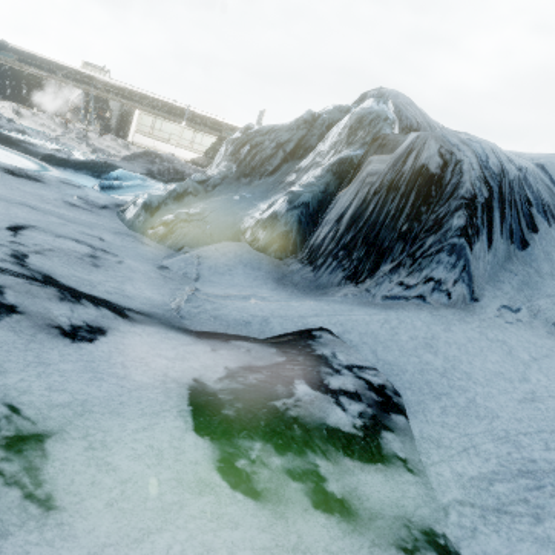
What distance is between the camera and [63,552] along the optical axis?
1919 mm

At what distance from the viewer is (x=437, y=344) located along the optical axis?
204 inches

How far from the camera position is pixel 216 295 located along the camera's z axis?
264 inches

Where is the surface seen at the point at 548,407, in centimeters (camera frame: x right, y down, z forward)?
(219, 107, 432)

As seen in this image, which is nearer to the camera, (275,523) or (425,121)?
(275,523)

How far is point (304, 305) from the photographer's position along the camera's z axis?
625cm

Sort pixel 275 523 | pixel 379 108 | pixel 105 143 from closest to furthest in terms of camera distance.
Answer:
pixel 275 523 → pixel 379 108 → pixel 105 143

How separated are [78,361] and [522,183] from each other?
23.4 feet

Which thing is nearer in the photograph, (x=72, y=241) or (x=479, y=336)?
(x=479, y=336)

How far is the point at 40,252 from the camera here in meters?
5.82

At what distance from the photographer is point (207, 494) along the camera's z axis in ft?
8.45

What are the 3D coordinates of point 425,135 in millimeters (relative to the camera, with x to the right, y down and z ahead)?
(2052, -2011, 7364)

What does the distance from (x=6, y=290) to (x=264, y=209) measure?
21.1 feet

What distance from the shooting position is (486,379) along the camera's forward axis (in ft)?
15.2

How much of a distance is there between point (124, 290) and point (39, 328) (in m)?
2.56

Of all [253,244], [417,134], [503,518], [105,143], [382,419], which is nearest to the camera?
[503,518]

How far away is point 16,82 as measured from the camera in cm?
3800

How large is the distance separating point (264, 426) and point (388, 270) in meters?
4.13

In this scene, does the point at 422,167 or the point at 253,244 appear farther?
the point at 253,244

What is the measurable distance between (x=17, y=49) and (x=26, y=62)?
2.94 m

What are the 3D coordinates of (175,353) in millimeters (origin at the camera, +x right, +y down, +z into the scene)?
(-855, 628, 3960)

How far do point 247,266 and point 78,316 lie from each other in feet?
15.1

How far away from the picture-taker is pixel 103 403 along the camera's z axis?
9.62 feet
